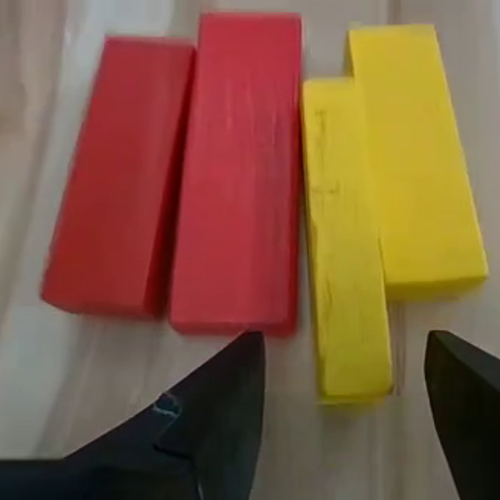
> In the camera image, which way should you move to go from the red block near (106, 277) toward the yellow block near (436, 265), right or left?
Right.
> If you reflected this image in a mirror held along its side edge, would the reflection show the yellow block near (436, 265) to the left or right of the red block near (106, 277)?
Left.
